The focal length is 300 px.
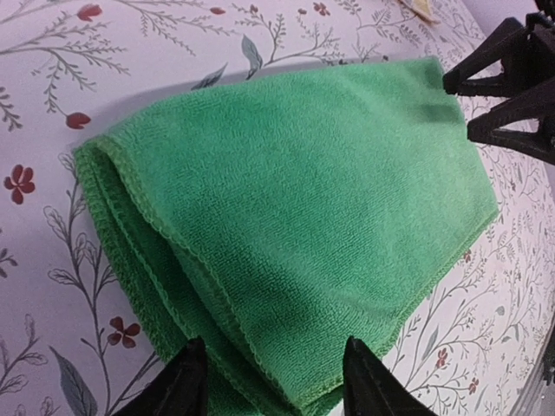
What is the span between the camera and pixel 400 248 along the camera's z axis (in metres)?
0.155

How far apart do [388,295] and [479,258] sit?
14.4 centimetres

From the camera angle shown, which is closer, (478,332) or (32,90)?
(32,90)

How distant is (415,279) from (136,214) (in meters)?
0.150

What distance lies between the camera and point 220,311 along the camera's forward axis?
101 millimetres

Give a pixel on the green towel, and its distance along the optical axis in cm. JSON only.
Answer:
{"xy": [286, 217], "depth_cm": 12.9}

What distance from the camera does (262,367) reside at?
10.3 cm

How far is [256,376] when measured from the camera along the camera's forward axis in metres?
0.104

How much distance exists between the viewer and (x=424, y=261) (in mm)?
162

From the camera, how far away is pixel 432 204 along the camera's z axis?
0.177m

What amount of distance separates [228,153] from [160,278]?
5.8cm

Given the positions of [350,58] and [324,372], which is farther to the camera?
[350,58]

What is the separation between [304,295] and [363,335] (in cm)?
3.7

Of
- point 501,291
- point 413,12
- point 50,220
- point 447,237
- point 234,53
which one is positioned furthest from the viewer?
point 413,12

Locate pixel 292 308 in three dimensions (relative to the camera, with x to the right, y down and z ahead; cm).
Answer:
(0.7, 4.3, 11.6)

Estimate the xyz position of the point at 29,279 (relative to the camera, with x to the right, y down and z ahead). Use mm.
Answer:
(-101, 31, 90)

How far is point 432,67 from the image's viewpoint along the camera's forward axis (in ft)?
0.677

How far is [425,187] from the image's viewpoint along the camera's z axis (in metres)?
0.177
